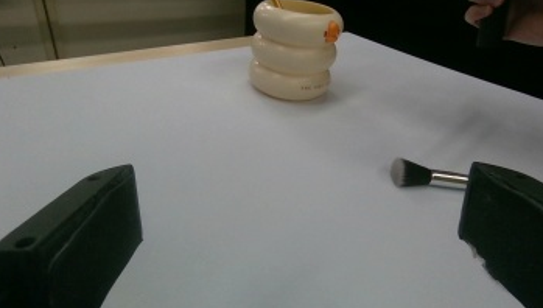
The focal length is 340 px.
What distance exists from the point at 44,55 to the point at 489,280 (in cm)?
161.4

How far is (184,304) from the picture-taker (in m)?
0.175

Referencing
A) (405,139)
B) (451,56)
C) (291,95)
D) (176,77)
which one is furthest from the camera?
(451,56)

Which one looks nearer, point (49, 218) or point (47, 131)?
point (49, 218)

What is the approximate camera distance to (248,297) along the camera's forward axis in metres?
0.183

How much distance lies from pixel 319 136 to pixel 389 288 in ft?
0.565

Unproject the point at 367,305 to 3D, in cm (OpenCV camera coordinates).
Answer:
(5.4, 8.5, 18.9)

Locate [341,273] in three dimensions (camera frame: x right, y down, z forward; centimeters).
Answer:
(4.2, 7.2, 20.5)

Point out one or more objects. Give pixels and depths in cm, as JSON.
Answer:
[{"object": "holder", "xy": [294, 47], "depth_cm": 36.1}, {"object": "makeup brush", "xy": [420, 175], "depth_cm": 28.3}]

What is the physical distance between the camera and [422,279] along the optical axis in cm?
20.9

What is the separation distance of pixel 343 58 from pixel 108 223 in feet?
1.787

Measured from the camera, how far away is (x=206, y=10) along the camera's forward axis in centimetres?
168.0

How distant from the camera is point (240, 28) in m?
1.867

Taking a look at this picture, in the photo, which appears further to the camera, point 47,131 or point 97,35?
point 97,35

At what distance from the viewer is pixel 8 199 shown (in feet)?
0.714

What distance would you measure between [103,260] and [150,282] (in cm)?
12.1

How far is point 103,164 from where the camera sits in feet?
0.857

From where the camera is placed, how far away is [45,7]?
1.264 metres
